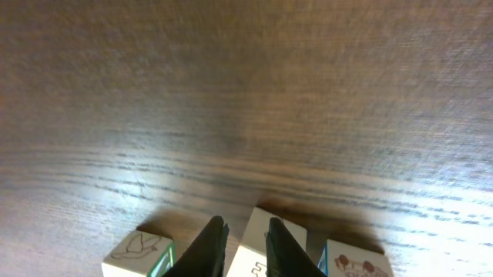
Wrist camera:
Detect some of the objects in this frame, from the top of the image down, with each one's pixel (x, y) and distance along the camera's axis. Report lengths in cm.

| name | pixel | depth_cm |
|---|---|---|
| wooden toy block | [140, 254] | 14.8 |
| wooden toy block | [338, 259] | 11.7 |
| wooden toy block | [249, 260] | 11.4 |

